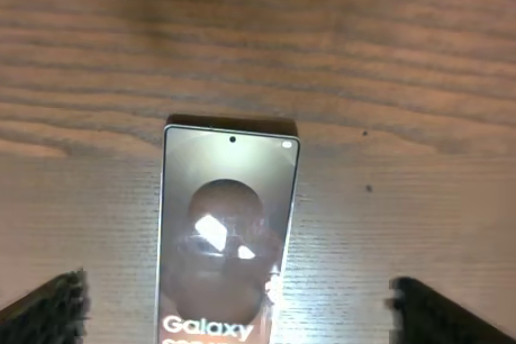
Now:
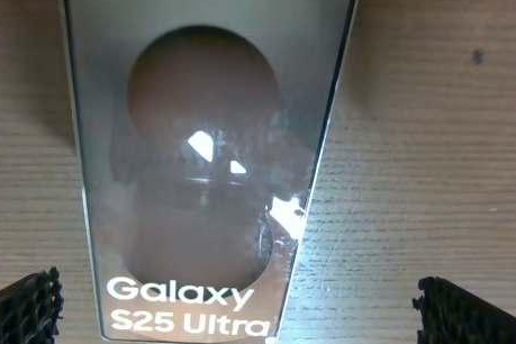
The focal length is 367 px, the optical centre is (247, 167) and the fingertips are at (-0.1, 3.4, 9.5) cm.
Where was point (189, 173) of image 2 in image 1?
[216, 251]
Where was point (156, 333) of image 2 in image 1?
out of view
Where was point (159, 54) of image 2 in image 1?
[204, 191]
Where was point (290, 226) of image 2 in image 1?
[273, 284]
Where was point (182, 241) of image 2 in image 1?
[212, 291]
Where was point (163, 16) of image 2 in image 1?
[208, 174]
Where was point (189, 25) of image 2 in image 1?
[219, 179]
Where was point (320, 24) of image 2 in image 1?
[281, 178]
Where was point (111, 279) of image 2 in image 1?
[167, 317]
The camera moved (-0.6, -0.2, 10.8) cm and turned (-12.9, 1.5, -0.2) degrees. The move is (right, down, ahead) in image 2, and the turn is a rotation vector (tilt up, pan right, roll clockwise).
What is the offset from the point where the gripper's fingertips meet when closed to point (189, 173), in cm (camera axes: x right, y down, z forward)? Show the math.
Match in image 1: (216, 251)
Lens distortion: small
Without the rotation = (216, 251) rotated by (12.9, -1.5, 0.2) degrees = (207, 167)
Disparity in x = 207 − 189 = 18 px
Pixels from centre = 207 − 247 = -40 px
Depth = (focal length × move right − pixels from centre × move ahead) ÷ disparity = (367 × (-0.6) − (-40) × 10.8) ÷ 18 = (-220.2 − (-432)) ÷ 18 = 211.8 ÷ 18 = 11.8 cm
Right of the camera = (x − centre x) × depth ÷ focal length = (189 − 247) × 11.8 ÷ 367 = -1.9 cm
Down from the camera = (y − centre y) × depth ÷ focal length = (173 − 167) × 11.8 ÷ 367 = 0.2 cm
From the fingertips = (right, down, depth) − fingertips = (-1.9, 0.2, 11.8) − (-0.1, 3.4, 9.5) = (-1.8, -3.2, 2.3) cm
Is that point where the fingertips would close? no
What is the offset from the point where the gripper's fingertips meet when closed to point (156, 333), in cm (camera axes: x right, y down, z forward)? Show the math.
Match in image 1: out of view, so can't triangulate
Depth ≈ 15.2 cm
Right of the camera = (x − centre x) × depth ÷ focal length = (156 − 247) × 15.2 ÷ 367 = -3.8 cm
Down from the camera = (y − centre y) × depth ÷ focal length = (333 − 167) × 15.2 ÷ 367 = 6.9 cm
From the fingertips = (right, down, depth) − fingertips = (-3.8, 6.9, 15.2) − (-0.1, 3.4, 9.5) = (-3.7, 3.5, 5.7) cm
Is that point where the fingertips would close? no
